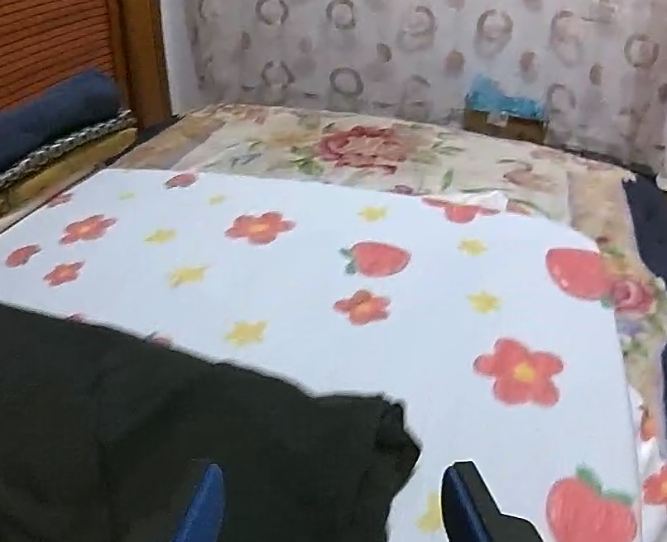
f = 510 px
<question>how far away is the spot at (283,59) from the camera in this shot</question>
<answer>around 2.03 meters</answer>
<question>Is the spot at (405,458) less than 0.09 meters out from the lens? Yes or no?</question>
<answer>no</answer>
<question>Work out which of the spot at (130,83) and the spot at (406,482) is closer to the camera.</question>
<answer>the spot at (406,482)</answer>
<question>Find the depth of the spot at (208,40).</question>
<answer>around 2.08 meters</answer>
